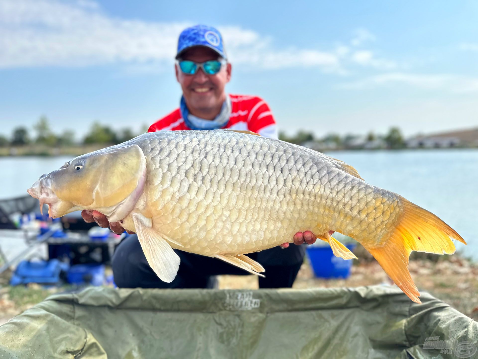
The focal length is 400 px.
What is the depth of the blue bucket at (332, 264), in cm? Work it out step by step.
Endpoints: (309, 260), (352, 260)
True size ≈ 31.3 cm
Size in the image = 352 - 309 = 43 px
Distance = focal length · true size / size in the image = 400 · 31.3 / 43 = 291.2 cm
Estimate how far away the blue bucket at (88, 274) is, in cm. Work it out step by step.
Endpoints: (66, 274), (104, 275)
True size ≈ 28.3 cm
Size in the image = √((104 - 66)² + (275 - 274)²) = 38 px
Distance = focal length · true size / size in the image = 400 · 28.3 / 38 = 297.9 cm
